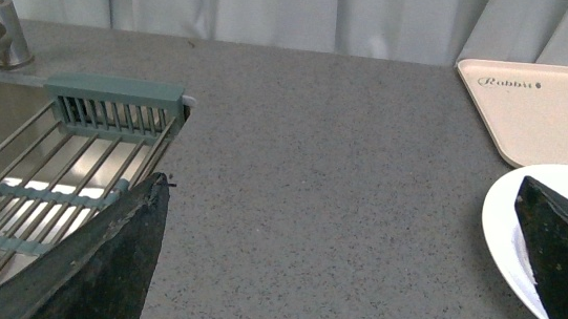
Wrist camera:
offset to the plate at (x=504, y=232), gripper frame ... 0.173 m to the right, 0.213 m down, 0.189 m forward
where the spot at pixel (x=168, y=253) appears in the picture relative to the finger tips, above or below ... below
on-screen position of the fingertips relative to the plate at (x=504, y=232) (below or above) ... above
